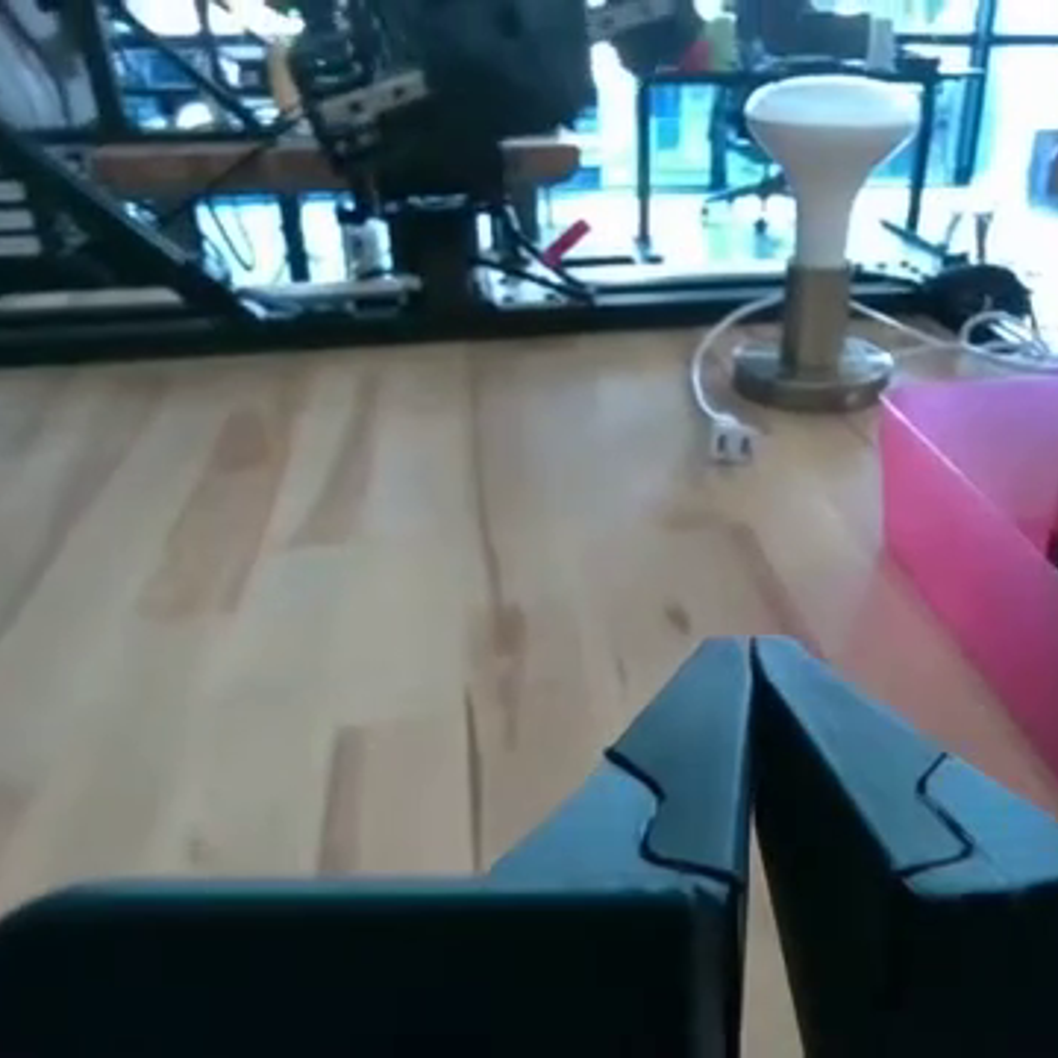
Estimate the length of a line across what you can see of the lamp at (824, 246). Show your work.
Physical span ~ 18.2 cm
Opposite edges: (817, 411), (833, 79)
Span in the image = sqrt((833 - 817)**2 + (411 - 79)**2) = 332 px
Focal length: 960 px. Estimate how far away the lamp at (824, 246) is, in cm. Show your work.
Depth = focal length * physical span / span in the image = 960 * 18.2 / 332 = 52.6 cm
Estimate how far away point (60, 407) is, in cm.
57.0
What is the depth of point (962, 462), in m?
0.43
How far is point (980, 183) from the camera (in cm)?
446.0
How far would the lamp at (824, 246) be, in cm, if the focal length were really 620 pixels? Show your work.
Depth = focal length * physical span / span in the image = 620 * 18.2 / 332 = 34.0 cm
